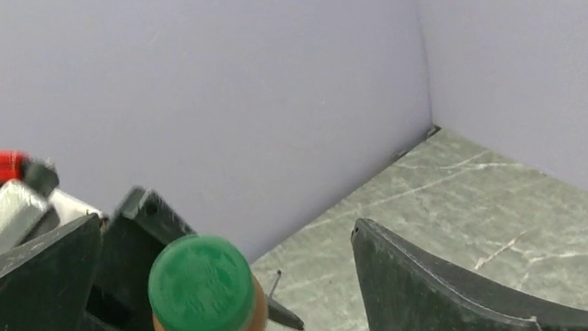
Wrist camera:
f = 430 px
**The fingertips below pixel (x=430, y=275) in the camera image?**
no

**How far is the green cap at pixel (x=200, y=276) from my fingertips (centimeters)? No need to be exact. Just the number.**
3

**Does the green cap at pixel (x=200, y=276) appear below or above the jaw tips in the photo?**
below

